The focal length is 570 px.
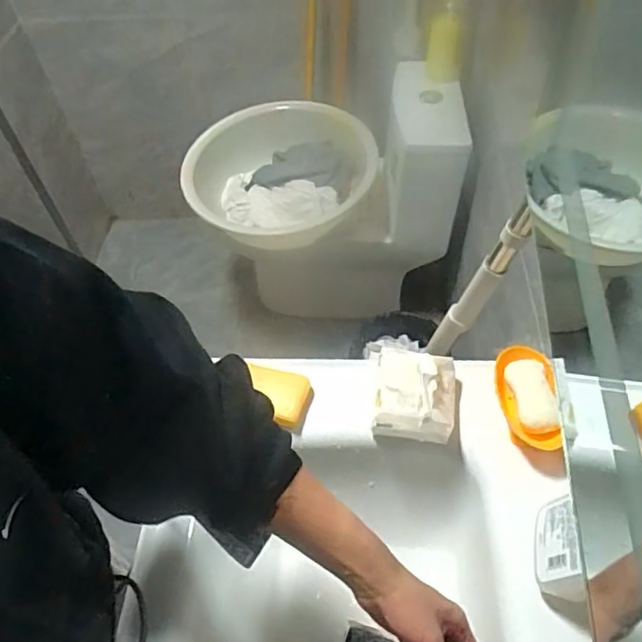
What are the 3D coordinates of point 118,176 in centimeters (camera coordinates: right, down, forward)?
(-67.9, -48.6, 190.4)

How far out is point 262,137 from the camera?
1.527 m

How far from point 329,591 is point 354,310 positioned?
103.7 cm

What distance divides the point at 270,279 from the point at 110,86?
0.824 m

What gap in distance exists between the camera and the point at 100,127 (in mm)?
1878

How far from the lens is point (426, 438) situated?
643 mm

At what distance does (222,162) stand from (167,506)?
1.170m

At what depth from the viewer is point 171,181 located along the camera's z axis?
188.7cm

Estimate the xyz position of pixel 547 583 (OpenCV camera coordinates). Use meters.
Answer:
(0.212, 0.245, 0.530)

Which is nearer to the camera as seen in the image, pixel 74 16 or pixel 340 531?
pixel 340 531

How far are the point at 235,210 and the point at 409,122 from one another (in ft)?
1.571

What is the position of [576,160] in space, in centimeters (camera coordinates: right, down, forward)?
(65.2, -41.0, 143.7)

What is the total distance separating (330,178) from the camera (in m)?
1.374

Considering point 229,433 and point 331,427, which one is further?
point 331,427

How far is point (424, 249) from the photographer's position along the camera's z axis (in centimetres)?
141.7

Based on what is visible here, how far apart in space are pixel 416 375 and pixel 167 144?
1522mm

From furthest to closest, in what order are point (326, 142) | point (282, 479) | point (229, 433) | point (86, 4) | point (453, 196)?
point (86, 4), point (326, 142), point (453, 196), point (282, 479), point (229, 433)

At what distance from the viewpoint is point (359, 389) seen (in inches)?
26.57

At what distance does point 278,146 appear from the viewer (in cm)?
152.7

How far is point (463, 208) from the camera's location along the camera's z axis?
1.437 meters

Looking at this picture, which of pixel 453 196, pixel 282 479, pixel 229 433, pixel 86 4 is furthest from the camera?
pixel 86 4

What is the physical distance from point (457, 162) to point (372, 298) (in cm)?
45.6

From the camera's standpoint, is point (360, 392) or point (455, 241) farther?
point (455, 241)
